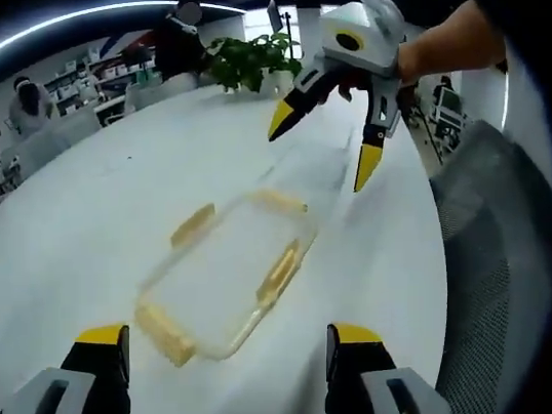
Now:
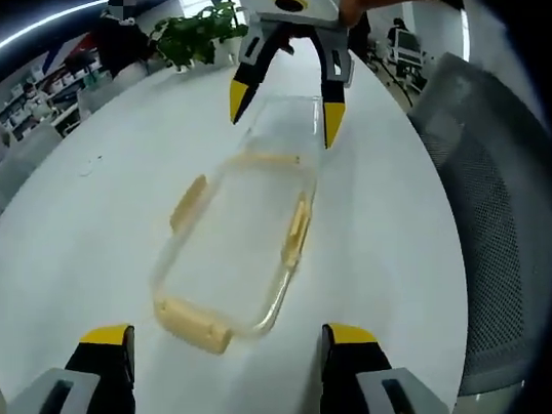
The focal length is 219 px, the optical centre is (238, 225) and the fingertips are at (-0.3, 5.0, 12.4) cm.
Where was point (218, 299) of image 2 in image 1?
[193, 318]
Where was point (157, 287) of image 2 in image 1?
[143, 293]
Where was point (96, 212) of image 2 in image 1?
[111, 210]
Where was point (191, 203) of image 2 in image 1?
[194, 227]
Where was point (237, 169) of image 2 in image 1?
[247, 205]
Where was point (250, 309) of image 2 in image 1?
[217, 334]
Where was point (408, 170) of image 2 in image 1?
[414, 237]
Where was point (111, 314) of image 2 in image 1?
[98, 305]
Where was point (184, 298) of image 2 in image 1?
[163, 308]
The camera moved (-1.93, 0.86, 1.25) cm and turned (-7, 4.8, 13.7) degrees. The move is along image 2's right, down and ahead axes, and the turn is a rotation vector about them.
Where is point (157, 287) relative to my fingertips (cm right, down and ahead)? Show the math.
In image 1: (143, 293)
Lens distortion: too large to triangulate
Depth ≈ 17.3 cm
Right of the camera ≈ -6.9 cm
Down from the camera ≈ 5.3 cm
Offset = (right, down, depth) - fingertips = (-6.9, 5.3, 17.3) - (-0.3, 5.0, 12.4) = (-6.6, 0.3, 4.9) cm
Is that point where the fingertips would close? no
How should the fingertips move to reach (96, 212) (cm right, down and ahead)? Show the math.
In image 1: (111, 210)
Lens distortion: too large to triangulate
Depth ≈ 26.3 cm
Right of the camera ≈ -20.1 cm
Down from the camera ≈ -1.8 cm
Offset = (right, down, depth) - fingertips = (-20.1, -1.8, 26.3) - (-0.3, 5.0, 12.4) = (-19.8, -6.8, 13.9) cm
Is that point where the fingertips would close? no
